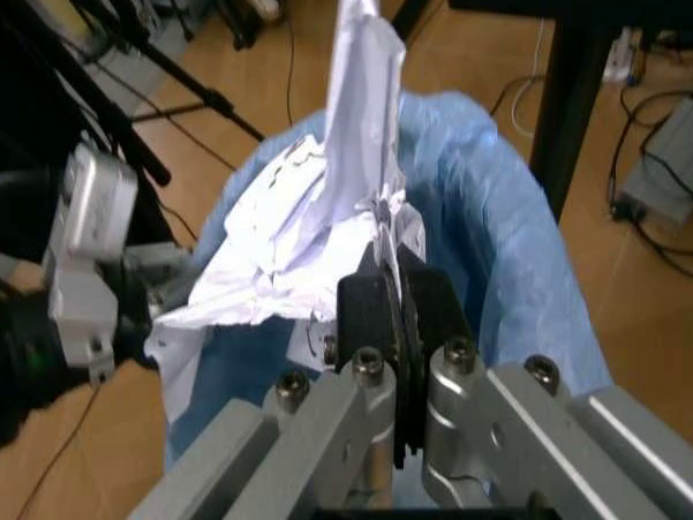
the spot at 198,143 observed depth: 1.7 metres.
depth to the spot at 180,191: 1.7 metres.
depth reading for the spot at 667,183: 0.9 metres.
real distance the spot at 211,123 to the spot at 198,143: 0.1 metres.
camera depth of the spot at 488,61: 1.3 metres.
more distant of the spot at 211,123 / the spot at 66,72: The spot at 211,123.
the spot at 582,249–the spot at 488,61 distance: 0.6 metres.
